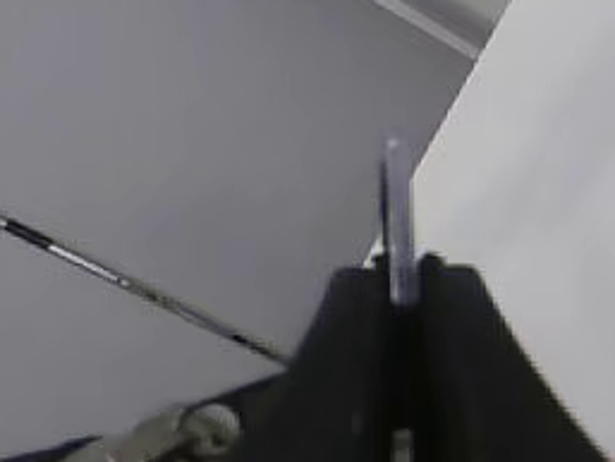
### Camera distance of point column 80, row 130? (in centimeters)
Roughly 120.7 centimeters.

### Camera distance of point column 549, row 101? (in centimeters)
Roughly 57.4 centimeters.

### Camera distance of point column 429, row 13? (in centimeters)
Roughly 115.9 centimeters.

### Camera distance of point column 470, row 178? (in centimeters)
Roughly 62.1 centimeters.

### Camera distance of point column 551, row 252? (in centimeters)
Roughly 49.4 centimeters.

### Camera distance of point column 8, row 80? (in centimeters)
Roughly 118.6 centimeters.

